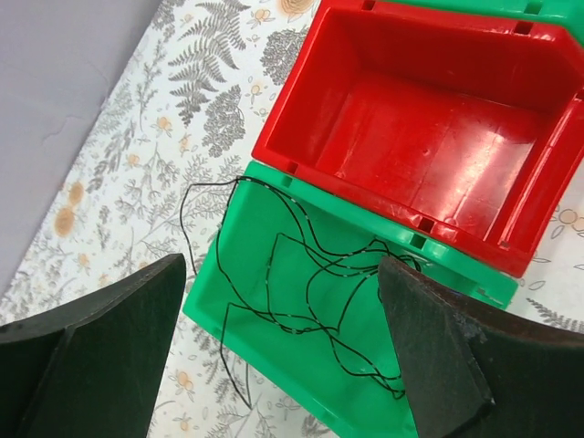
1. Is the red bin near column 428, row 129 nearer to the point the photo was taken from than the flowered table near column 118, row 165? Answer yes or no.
yes
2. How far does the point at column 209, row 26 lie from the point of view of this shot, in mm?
I'd estimate 388 millimeters.
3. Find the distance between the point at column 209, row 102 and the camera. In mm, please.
Depth: 374 millimeters.
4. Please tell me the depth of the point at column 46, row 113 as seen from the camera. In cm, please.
Around 41.1 centimeters.
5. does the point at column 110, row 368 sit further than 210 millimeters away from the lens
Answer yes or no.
no
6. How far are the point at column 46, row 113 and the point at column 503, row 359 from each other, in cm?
That's roughly 49.3 centimeters.
